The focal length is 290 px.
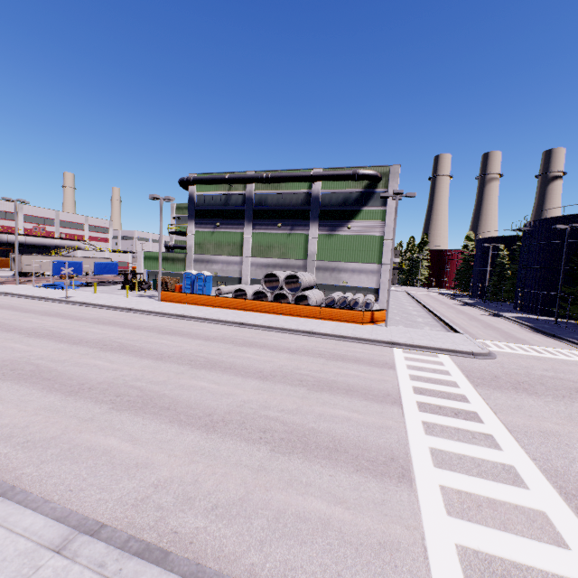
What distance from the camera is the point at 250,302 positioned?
24938 millimetres

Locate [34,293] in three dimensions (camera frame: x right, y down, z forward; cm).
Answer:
(-2452, 48, 2788)

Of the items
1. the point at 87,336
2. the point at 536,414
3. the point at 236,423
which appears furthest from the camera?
the point at 87,336

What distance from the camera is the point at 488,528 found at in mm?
5156

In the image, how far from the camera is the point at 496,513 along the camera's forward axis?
5504mm

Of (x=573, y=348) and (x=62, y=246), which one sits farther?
(x=62, y=246)

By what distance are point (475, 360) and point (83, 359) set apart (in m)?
18.9

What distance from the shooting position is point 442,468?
670 centimetres

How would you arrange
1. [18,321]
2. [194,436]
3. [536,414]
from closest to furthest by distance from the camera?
[194,436], [536,414], [18,321]

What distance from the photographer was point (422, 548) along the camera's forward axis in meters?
4.71

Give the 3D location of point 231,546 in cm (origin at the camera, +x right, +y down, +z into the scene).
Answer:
(-90, 406, 455)

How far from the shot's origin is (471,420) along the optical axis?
29.6 feet

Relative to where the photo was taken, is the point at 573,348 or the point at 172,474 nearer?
the point at 172,474

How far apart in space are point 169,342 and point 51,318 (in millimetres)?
10350

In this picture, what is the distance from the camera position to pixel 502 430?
8.53 m

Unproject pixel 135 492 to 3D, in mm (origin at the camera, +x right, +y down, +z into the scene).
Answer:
(-2918, 3859, 5477)

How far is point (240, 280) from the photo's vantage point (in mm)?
35500

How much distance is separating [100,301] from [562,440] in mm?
30552

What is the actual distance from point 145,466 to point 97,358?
805 centimetres

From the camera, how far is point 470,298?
5828 centimetres

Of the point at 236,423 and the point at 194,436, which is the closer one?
the point at 194,436

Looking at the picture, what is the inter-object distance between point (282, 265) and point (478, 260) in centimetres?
4703

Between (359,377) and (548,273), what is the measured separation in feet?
124
